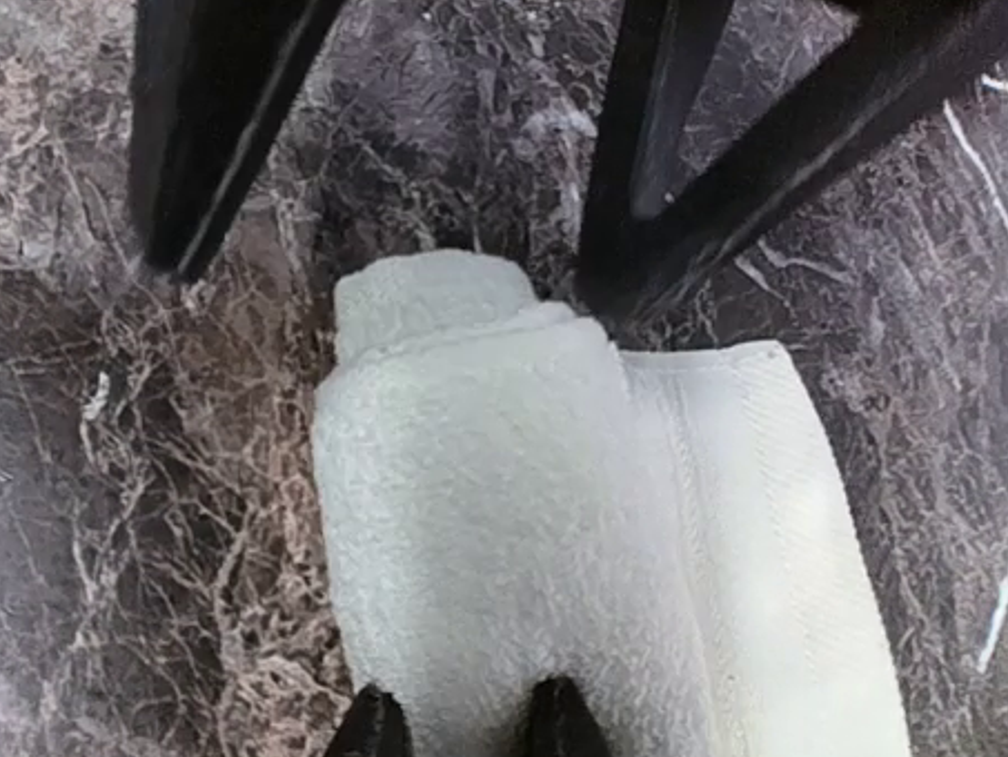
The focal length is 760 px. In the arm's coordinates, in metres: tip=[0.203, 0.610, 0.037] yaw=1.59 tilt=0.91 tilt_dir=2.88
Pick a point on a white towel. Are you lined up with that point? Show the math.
White towel: at (555, 504)
Where the gripper would land if lowered vertically: (464, 716)
Offset right in the picture ≈ 0.006 m
Offset up in the picture ≈ 0.027 m
Picture right, in the arm's axes = (cos(yaw), sin(yaw)) = (cos(1.59), sin(1.59)) = (-0.019, 1.000)
Picture up, in the arm's axes = (-sin(yaw), cos(yaw)) = (-1.000, -0.019)
Move = offset right * picture right + offset up * picture up = 0.006 * (-0.019, 1.000) + 0.027 * (-1.000, -0.019) = (-0.027, 0.005) m
New position = tip + move = (0.203, 0.610) + (-0.027, 0.005) = (0.176, 0.615) m
Distance to move = sqrt((-0.027)^2 + 0.005^2) = 0.027 m
Lined up (within 0.02 m)? 0.027 >= 0.02, so no
